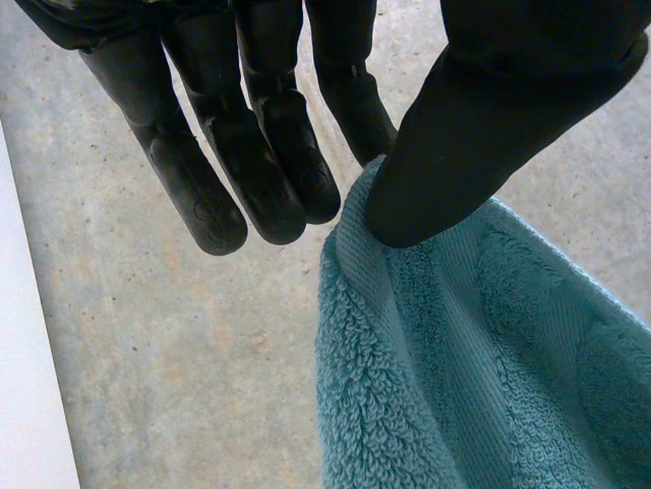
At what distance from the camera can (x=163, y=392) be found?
64.1cm

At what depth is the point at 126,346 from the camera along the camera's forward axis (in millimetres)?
655

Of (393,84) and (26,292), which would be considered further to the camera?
(393,84)

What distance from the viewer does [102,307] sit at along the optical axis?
0.669m

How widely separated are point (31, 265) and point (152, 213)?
214 millimetres

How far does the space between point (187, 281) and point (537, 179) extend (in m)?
0.678

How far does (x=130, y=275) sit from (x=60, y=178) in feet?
0.755

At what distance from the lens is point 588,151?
2.580 ft

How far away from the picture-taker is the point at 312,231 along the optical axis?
0.719 metres

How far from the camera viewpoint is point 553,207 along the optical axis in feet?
2.471

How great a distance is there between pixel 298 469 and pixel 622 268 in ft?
2.209

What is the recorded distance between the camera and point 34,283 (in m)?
0.661

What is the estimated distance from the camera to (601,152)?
2.585 feet

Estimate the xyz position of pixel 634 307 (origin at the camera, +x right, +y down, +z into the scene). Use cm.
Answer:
(55.2, 10.6, 71.0)

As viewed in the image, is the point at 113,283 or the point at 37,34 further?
the point at 37,34

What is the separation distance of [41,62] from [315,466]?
90.3 cm

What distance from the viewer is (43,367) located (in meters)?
0.621

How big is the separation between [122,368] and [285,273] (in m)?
0.306

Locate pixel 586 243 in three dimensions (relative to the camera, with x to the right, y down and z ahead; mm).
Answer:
(484, -7, 738)

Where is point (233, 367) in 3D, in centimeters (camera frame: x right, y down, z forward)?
(-15.3, 19.6, 65.5)
